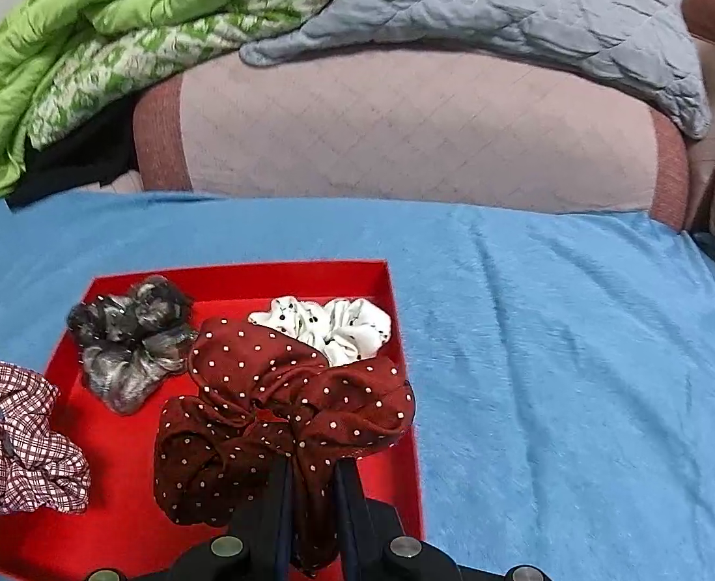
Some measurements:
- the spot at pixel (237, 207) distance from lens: 45 cm
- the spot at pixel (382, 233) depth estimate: 39 cm
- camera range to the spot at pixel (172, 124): 44 cm
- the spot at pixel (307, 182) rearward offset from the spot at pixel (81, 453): 32 cm
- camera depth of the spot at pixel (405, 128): 44 cm
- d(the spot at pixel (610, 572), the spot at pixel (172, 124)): 60 cm
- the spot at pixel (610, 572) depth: 15 cm
